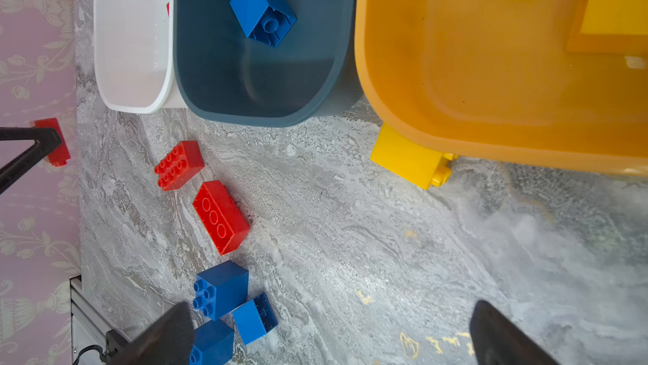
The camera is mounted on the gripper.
[request] To move the yellow tub seen at (473, 81) closer to the middle of the picture, which way would it have to go, right or left?
[reply] Left
[request] Measured horizontally, which side edge of the photo is a shorter distance from the yellow tub seen at (473, 81): left or right?
[reply] Right
